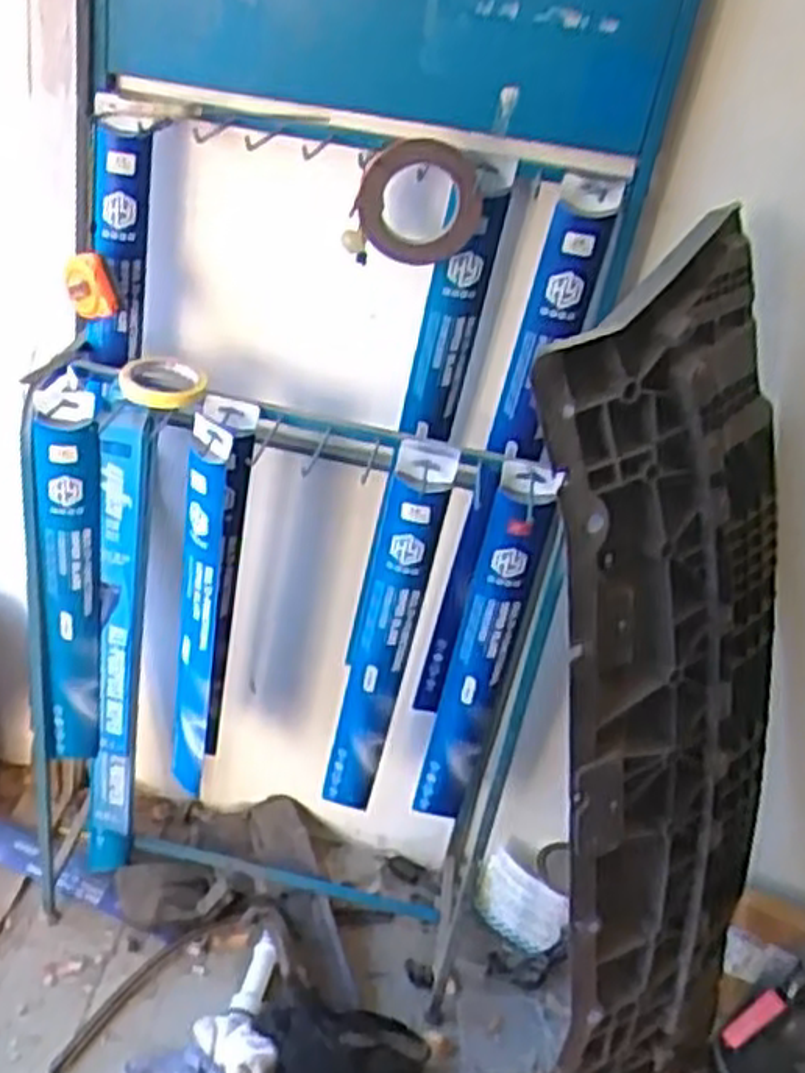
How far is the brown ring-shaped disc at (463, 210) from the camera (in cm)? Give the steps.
Opposite edges: (353, 202), (483, 202)
Actual size ~ 13.3 cm
Size in the image = 483 - 353 = 130 px
Focal length ~ 1040 px
Distance from the camera = focal length * actual size / size in the image = 1040 * 13.3 / 130 = 106.4 cm
